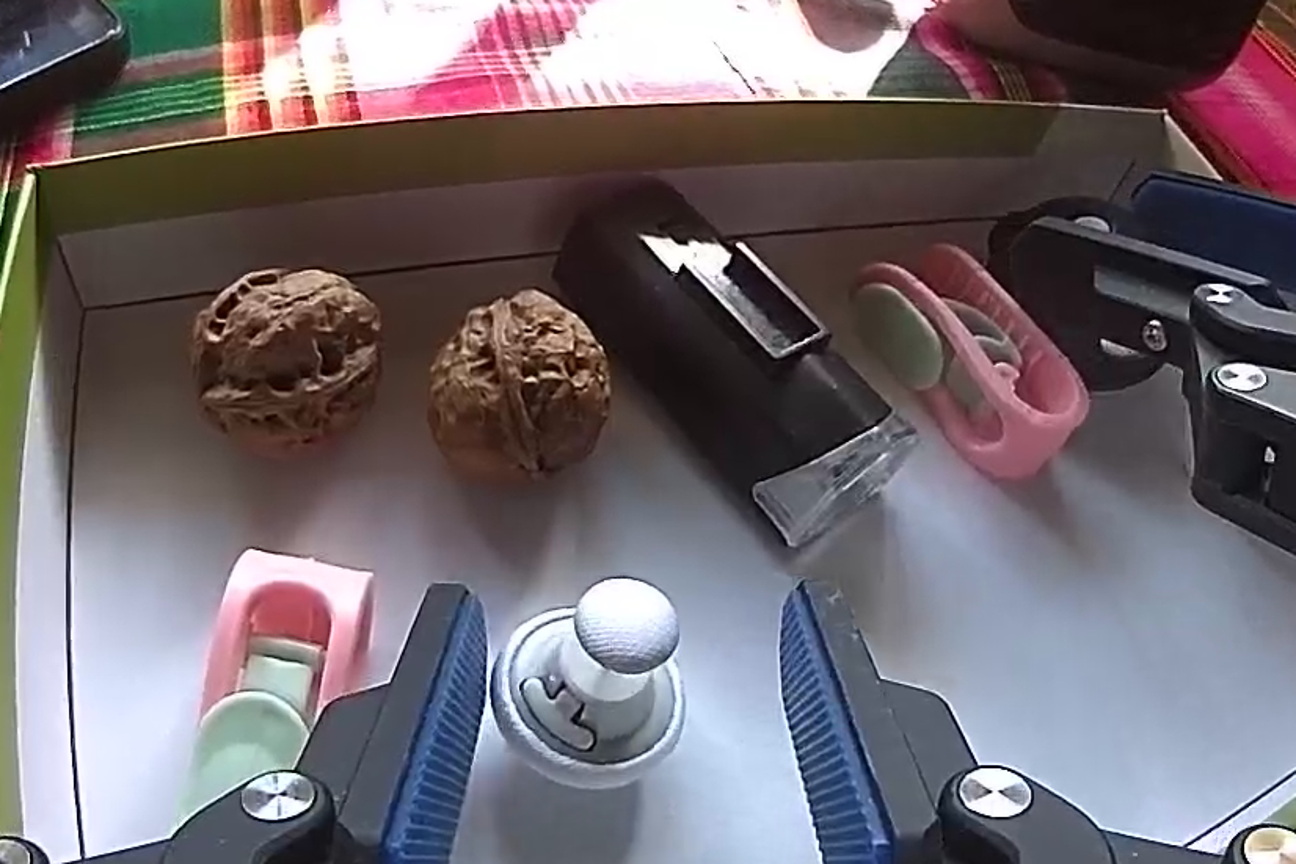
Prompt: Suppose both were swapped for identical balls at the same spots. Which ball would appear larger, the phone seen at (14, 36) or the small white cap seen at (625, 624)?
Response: the small white cap

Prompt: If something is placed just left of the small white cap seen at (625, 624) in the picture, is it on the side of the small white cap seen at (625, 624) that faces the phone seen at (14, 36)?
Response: yes

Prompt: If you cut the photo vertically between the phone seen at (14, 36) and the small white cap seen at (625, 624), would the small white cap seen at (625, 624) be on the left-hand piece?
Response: no

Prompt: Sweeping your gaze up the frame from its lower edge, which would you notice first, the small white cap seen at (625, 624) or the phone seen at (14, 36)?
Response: the small white cap

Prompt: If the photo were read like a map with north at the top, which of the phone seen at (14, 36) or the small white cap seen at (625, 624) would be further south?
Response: the small white cap

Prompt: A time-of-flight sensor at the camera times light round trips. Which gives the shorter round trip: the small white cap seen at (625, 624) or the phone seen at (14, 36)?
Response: the small white cap

